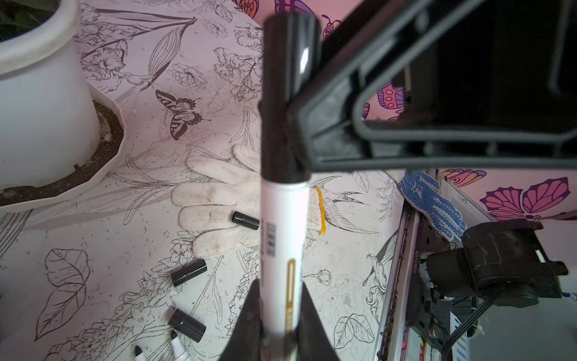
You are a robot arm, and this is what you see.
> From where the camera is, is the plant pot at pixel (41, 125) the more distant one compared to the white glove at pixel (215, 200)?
No.
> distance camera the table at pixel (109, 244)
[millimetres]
205
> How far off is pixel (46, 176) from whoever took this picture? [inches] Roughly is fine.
8
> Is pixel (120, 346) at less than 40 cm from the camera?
Yes.
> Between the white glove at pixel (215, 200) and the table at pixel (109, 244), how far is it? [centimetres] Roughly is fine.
11
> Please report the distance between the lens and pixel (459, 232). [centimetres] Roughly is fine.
43
